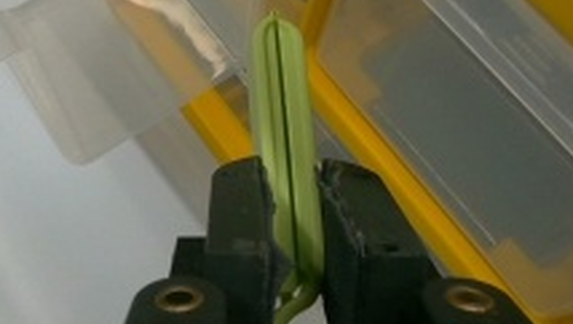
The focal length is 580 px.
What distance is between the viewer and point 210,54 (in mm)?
181

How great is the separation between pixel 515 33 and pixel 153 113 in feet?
0.35

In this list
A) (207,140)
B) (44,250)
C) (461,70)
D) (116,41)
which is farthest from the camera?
(207,140)

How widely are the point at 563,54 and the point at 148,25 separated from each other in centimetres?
9.3

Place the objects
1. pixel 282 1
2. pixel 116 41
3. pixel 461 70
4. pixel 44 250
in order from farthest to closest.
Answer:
1. pixel 44 250
2. pixel 282 1
3. pixel 461 70
4. pixel 116 41

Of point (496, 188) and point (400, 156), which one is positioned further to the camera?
point (400, 156)

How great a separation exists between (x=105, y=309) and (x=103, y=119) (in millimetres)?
143

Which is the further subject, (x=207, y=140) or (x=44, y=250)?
(x=207, y=140)

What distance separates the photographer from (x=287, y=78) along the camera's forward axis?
9.0 cm

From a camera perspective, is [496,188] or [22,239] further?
[22,239]

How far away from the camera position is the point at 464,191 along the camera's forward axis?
0.18 metres

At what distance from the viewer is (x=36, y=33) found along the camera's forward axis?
11.4cm

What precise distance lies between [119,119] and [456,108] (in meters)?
0.10

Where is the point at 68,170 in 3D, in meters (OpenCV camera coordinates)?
(-0.115, 0.004, 0.299)

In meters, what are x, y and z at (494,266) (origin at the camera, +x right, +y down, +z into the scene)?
(0.063, 0.032, 0.183)

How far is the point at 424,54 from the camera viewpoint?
164 mm

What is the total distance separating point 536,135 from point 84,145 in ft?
0.40

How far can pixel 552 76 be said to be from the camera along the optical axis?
12.9 cm

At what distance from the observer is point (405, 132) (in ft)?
0.61

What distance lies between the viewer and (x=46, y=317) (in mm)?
268

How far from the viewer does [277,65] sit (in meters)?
0.09

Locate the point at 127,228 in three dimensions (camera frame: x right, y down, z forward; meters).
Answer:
(-0.082, 0.034, 0.291)
